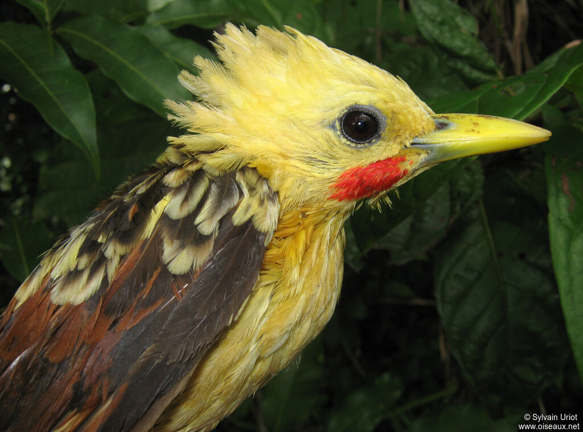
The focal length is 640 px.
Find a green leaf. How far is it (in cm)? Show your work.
Pixel: (501, 294)
Edges: (496, 172), (506, 405)
Span in pixels = √((506 − 496)² + (405 − 172)²) = 233 px
Real span ≈ 8.0 cm
Depth = focal length × real span ÷ span in pixels = 640 × 8.0 ÷ 233 = 22.0 cm
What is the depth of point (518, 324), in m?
0.216
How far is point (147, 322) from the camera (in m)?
0.153
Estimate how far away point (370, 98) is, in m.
0.162
